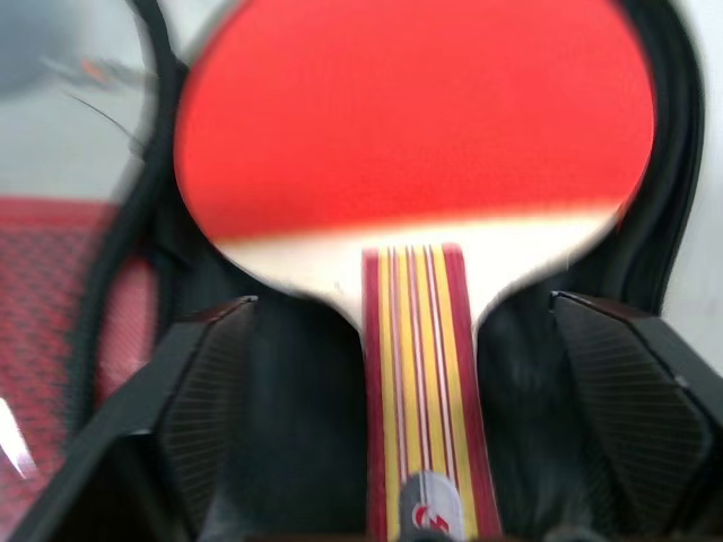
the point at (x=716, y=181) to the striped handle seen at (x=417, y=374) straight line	12.5 cm
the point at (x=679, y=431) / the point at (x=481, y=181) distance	9.0 cm
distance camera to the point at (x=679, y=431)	6.3 cm
